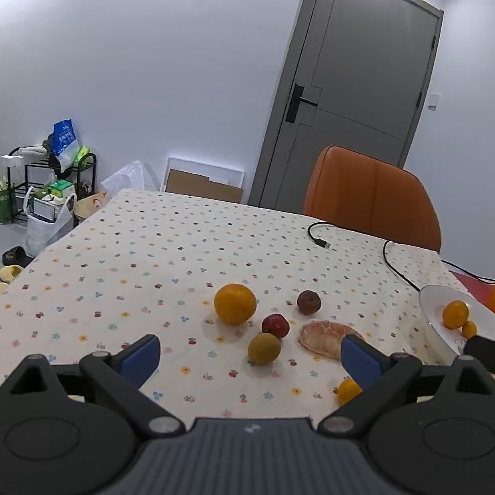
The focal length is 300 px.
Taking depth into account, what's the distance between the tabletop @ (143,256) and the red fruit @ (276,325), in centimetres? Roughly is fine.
Around 18 cm
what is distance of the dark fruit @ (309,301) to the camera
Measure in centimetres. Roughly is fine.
Around 31 cm
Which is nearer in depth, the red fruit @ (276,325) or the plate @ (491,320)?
The red fruit
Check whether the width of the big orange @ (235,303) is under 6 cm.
Yes
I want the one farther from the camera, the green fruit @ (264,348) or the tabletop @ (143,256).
The tabletop
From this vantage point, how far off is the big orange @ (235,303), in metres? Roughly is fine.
Around 0.26 m
